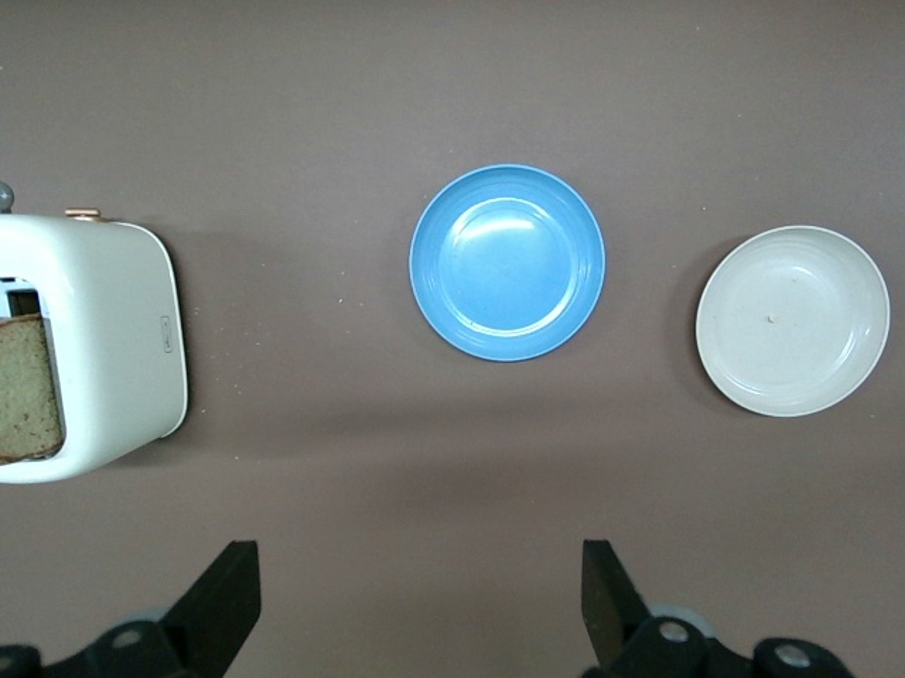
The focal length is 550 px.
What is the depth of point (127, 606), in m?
0.640
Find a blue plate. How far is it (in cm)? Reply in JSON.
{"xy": [506, 260], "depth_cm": 56.9}
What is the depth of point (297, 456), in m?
0.611
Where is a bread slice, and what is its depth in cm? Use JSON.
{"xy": [30, 413], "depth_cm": 42.5}
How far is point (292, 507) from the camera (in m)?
0.619
